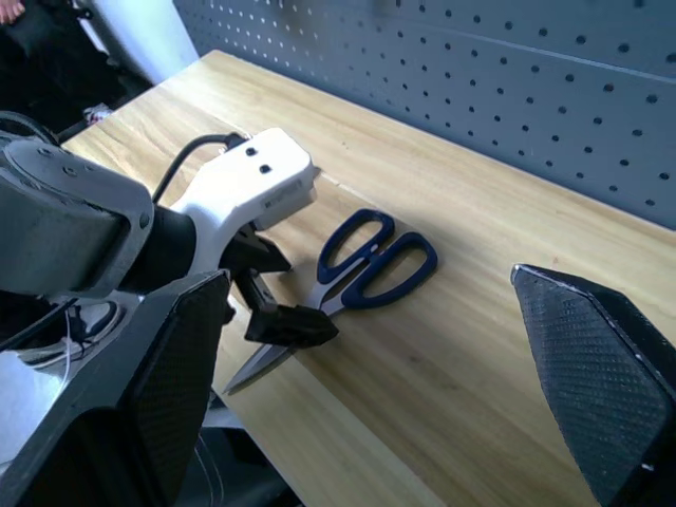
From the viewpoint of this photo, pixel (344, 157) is four hundred four millimetres away.
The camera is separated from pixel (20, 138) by one hundred eighty-four millimetres.
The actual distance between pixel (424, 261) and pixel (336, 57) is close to two hundred seventy-six millimetres.
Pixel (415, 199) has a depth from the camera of three hundred fifty-two millimetres.
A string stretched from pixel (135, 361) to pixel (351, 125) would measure four hundred one millimetres.
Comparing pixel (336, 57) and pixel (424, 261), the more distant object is pixel (336, 57).
